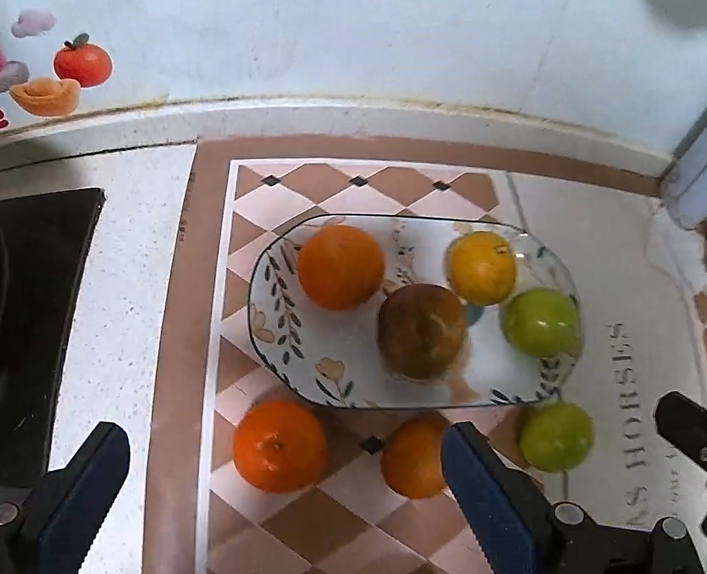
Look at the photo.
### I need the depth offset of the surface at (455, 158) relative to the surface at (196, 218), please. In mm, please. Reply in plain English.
The surface at (455, 158) is 66 millimetres farther back.

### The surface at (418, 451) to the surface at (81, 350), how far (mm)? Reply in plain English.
My estimate is 276 millimetres.

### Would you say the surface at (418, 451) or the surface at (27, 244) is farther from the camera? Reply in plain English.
My answer is the surface at (27, 244).

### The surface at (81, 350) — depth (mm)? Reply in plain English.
About 295 millimetres.

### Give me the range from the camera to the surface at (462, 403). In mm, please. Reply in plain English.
It's 287 millimetres away.

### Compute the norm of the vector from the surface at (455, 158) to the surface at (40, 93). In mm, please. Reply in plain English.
Somewhere around 442 millimetres.

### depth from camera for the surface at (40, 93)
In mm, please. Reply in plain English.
Somewhere near 312 millimetres.

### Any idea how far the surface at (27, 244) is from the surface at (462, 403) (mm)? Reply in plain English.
Estimated: 421 millimetres.

